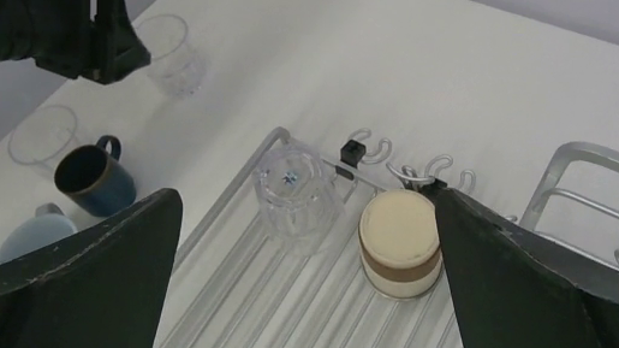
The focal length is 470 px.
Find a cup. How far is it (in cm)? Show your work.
Location: (48, 226)
Edge pixels: (3, 244), (65, 216)
Apparent size = sqrt((65 - 3)**2 + (244 - 216)**2) = 68 px
Actual size ~ 6.3 cm
Distance from the camera = focal length * actual size / apparent size = 470 * 6.3 / 68 = 43.5 cm
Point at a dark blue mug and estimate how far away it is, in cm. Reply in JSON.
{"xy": [91, 177], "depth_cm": 54.9}
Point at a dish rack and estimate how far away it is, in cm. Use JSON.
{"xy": [286, 335], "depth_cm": 46.0}
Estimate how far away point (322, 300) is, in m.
0.475
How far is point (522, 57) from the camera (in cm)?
61.1
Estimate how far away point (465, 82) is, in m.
0.603
